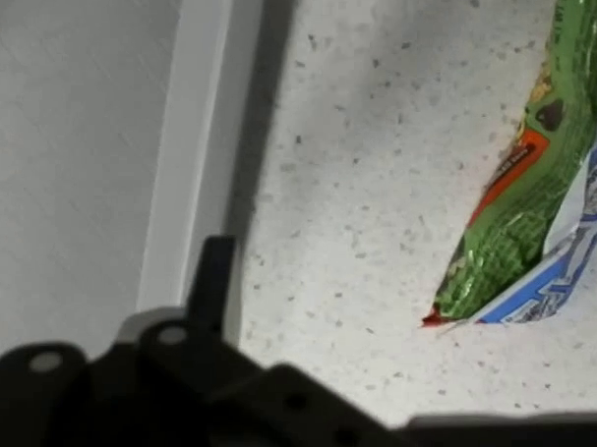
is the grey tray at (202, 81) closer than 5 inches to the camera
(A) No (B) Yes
(A)
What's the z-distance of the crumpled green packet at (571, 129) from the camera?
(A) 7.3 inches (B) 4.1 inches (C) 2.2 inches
(A)
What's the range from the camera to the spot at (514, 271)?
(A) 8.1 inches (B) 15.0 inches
(A)
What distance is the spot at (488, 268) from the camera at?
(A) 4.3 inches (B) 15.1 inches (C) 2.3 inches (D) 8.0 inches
(D)
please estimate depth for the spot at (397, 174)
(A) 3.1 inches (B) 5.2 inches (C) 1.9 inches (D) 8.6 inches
(D)
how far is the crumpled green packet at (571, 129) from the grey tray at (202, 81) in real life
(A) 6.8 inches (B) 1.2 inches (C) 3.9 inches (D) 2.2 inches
(C)
